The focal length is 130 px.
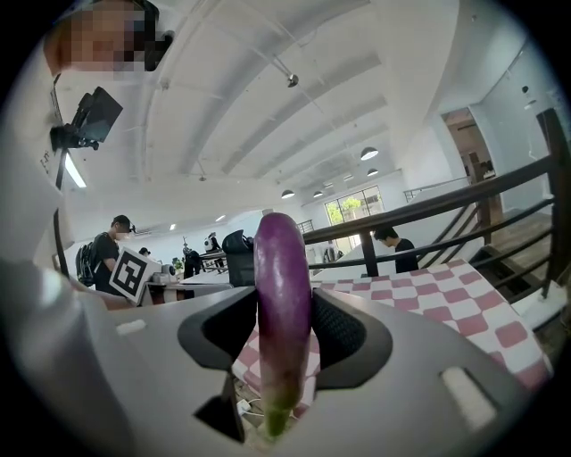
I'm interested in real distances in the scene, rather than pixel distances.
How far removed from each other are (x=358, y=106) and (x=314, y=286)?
4.69 m

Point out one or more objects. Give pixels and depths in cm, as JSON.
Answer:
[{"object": "eggplant", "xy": [283, 294], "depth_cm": 8.9}]

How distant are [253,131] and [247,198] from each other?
8.868ft

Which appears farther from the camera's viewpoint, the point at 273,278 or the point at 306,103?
the point at 306,103

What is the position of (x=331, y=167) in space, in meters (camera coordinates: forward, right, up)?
(5.860, 2.167, 2.667)

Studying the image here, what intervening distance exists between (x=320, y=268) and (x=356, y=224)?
378mm

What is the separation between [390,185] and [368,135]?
7.684 ft

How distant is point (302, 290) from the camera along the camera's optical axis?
9.2cm

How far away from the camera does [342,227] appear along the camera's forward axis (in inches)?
28.64

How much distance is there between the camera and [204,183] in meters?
4.48

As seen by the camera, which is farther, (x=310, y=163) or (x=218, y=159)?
(x=310, y=163)

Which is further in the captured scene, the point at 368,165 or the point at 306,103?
the point at 368,165

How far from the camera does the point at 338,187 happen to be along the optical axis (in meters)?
6.08

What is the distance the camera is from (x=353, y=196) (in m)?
5.86

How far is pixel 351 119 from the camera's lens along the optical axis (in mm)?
3188

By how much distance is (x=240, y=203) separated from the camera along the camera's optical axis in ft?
17.19

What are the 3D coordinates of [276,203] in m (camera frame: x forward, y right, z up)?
(6.087, -0.406, 0.933)

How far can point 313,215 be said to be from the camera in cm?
650.6
